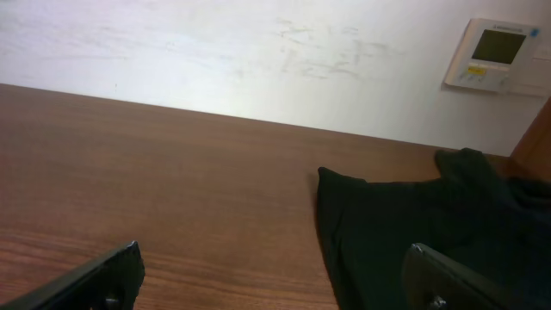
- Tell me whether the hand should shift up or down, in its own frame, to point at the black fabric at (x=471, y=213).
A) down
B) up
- A
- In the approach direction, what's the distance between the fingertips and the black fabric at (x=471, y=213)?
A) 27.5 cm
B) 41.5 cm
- A
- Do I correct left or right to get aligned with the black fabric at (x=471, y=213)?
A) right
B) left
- A
